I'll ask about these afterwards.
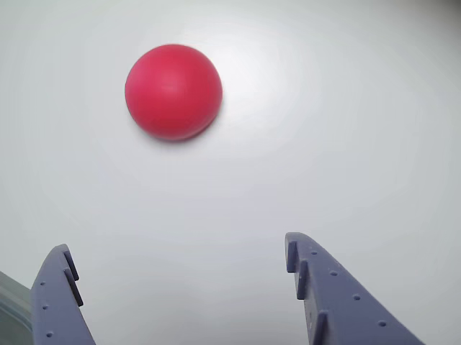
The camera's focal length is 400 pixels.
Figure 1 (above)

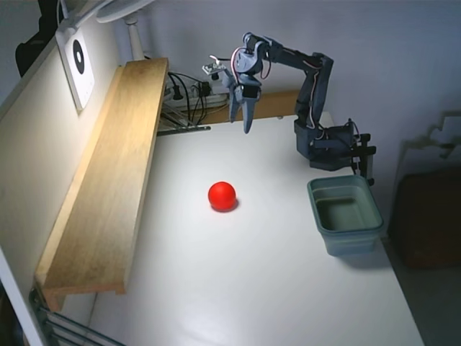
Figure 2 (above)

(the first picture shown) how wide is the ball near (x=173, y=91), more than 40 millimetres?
Yes.
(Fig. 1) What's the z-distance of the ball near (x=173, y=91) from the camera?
210 millimetres.
